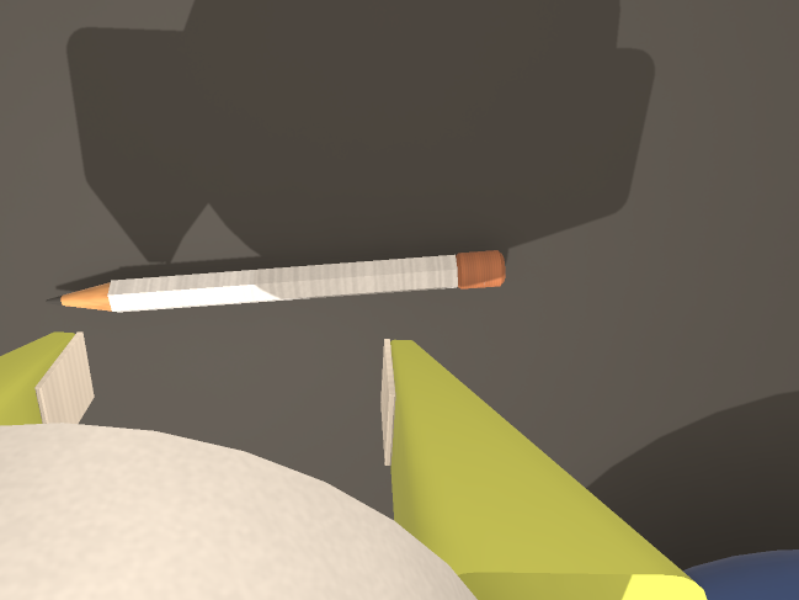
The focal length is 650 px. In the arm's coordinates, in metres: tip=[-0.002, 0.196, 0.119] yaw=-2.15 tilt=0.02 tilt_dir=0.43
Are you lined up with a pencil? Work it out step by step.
Pencil: at (293, 282)
Going straight down, the gripper lands at: (258, 301)
Offset right in the image ≈ 0.009 m
Offset up in the image ≈ 0.007 m
Image right, in the arm's axes = (cos(yaw), sin(yaw)) = (cos(-2.15), sin(-2.15)) = (-0.547, -0.837)
Image up, in the arm's axes = (-sin(yaw), cos(yaw)) = (0.837, -0.547)
Move = offset right × image right + offset up × image up = 0.009 × (-0.547, -0.837) + 0.007 × (0.837, -0.547) = (0.001, -0.011) m
Target = tip + move = (-0.002, 0.196) + (0.001, -0.011) = (-0.001, 0.185) m
Distance to move = √(0.001² + (-0.011)²) = 0.011 m
Lined up (within 0.02 m)? 0.011 < 0.02, so yes
